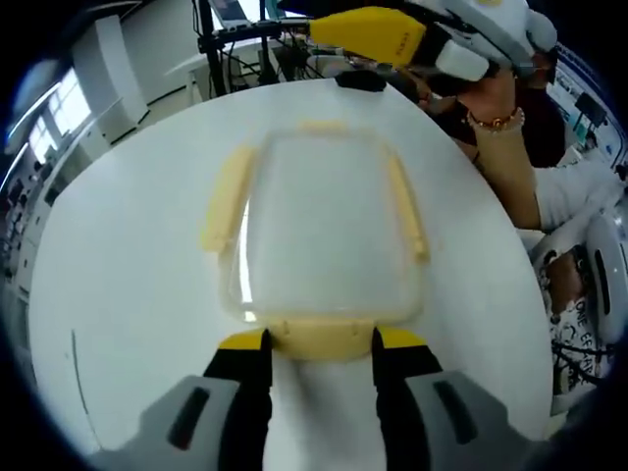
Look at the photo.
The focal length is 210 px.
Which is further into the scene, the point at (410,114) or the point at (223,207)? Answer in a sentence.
The point at (410,114) is deeper.

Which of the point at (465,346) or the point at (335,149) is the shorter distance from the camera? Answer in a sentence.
The point at (465,346) is nearer the lens.

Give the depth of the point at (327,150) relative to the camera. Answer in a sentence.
I'd estimate 20.8 centimetres.

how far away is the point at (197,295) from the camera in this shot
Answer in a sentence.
It's roughly 13.4 centimetres from the lens.

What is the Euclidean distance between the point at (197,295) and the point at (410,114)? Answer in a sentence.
It's about 36.1 centimetres.

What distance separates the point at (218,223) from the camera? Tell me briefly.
16.1 centimetres or so.

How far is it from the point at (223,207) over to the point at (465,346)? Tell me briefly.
23.1 centimetres

